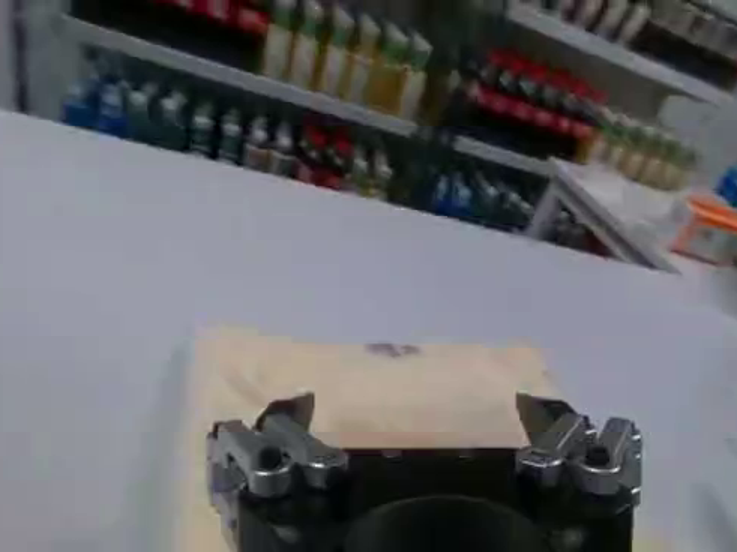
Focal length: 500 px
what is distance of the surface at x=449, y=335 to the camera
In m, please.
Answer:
Roughly 0.456 m
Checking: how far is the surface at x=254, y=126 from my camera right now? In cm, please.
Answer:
Roughly 138.0 cm
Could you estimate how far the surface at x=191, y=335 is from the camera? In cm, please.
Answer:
Roughly 35.3 cm
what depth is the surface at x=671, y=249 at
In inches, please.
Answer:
Roughly 36.7 in
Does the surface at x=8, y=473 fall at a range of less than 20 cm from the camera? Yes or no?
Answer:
No
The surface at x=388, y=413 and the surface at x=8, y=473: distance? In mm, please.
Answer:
Roughly 212 mm
